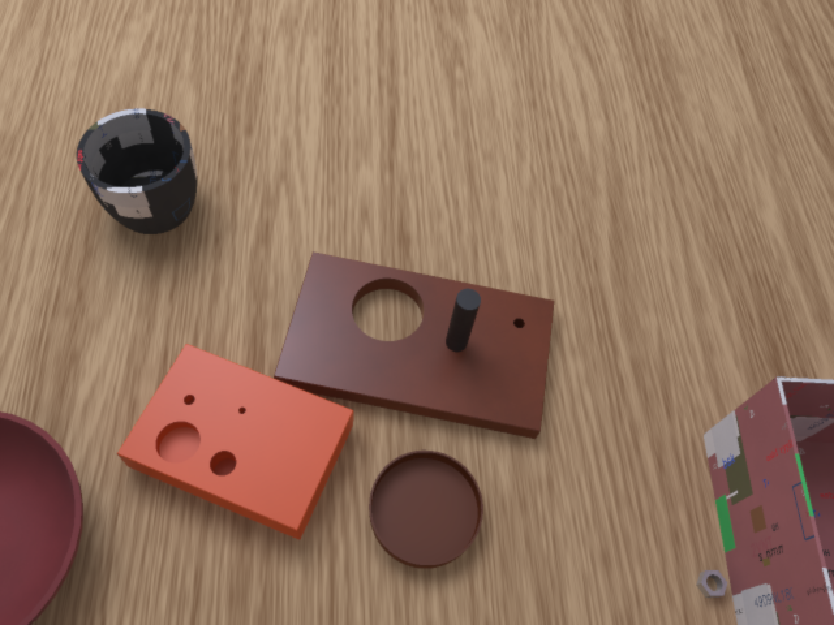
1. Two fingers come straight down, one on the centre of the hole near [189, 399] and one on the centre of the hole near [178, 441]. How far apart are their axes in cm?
2.4
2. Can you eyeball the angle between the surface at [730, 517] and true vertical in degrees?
0
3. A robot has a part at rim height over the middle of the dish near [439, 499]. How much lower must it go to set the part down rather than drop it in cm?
1.0
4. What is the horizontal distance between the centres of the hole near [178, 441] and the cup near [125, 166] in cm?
17.9
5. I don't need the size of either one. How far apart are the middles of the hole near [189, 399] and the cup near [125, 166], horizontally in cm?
15.7
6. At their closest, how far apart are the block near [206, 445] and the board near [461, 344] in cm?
0.4
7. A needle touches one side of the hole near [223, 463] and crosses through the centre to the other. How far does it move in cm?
1.4
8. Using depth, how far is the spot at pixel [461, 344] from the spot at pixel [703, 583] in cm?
18.4
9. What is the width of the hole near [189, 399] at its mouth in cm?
0.6
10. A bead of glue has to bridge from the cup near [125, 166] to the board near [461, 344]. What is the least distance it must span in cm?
8.5
